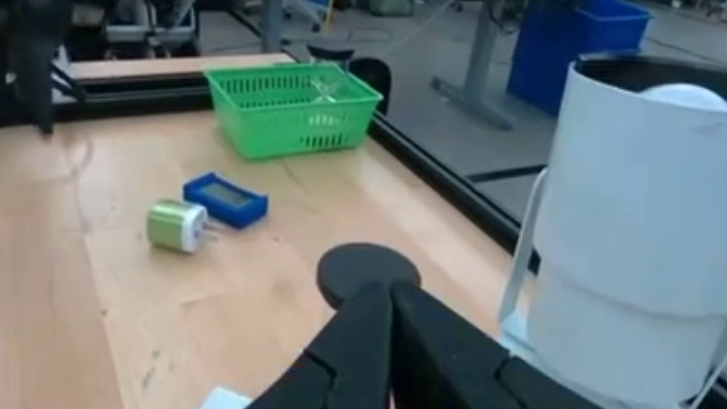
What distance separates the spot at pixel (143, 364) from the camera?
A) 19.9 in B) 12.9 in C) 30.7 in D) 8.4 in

B)

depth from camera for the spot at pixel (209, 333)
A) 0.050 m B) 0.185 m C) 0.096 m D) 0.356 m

D)

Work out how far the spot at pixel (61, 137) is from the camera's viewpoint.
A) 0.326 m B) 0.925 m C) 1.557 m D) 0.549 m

D)

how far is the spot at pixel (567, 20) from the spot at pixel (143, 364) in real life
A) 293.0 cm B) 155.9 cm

A)

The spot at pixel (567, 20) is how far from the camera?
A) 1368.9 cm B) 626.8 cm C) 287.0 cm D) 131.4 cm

C)

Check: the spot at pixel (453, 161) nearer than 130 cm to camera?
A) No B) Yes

A)

